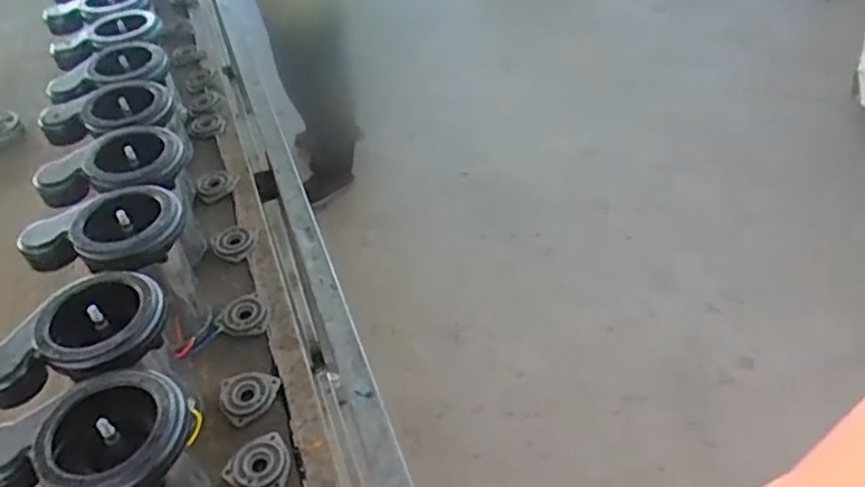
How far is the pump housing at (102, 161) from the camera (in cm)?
80.7
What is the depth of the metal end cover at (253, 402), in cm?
78.3
